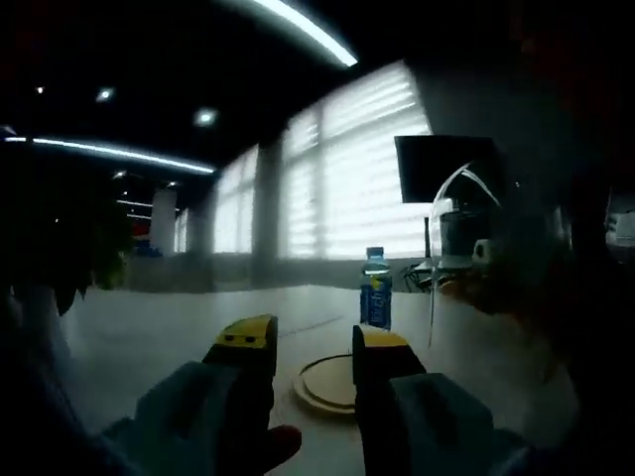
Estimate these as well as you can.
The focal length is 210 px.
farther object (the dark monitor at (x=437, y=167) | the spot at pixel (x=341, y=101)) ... The spot at pixel (x=341, y=101)
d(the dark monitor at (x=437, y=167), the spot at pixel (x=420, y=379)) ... 109.3 cm
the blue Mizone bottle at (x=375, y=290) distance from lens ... 42.0 cm
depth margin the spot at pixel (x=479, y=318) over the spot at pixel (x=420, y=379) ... 33.7 cm
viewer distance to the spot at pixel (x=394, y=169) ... 152.9 cm
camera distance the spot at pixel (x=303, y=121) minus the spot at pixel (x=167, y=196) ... -177.8 cm
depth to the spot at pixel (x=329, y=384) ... 22.3 cm
